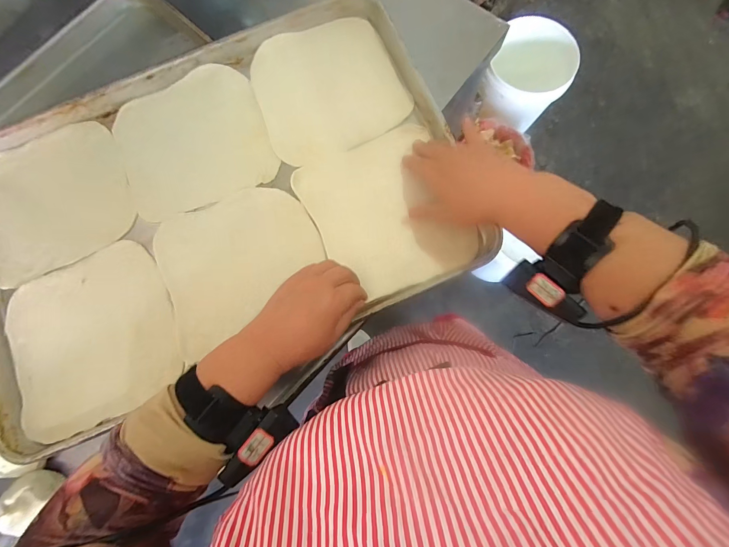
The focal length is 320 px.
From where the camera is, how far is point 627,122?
4.563ft

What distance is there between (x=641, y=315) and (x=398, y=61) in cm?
39.7

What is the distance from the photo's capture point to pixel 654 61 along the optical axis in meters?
1.386

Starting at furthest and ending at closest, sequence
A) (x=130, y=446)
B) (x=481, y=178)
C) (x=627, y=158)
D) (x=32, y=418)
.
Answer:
(x=627, y=158)
(x=32, y=418)
(x=481, y=178)
(x=130, y=446)

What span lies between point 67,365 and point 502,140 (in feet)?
4.203

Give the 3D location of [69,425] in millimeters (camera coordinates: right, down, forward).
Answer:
(-340, 175, 367)

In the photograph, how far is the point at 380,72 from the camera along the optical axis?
16.94 inches

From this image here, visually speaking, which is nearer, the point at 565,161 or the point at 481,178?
the point at 481,178

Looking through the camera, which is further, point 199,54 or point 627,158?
point 627,158

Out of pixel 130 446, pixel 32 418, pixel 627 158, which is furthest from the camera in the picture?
pixel 627 158

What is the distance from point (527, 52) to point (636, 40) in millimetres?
776

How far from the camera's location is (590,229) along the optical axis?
259 millimetres

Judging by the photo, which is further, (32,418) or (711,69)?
(711,69)

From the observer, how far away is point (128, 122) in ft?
1.415

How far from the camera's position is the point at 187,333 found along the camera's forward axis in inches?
14.98

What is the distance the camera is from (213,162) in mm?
420

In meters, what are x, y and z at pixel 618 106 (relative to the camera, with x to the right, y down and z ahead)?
(1.108, -0.730, 1.391)

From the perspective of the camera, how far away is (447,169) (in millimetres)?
333

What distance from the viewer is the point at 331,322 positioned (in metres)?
0.295

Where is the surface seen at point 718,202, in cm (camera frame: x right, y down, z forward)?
(151.3, -30.3, 136.4)

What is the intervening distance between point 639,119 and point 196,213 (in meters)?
1.819

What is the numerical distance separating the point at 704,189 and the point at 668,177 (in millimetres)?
159

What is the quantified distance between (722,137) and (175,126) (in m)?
2.011
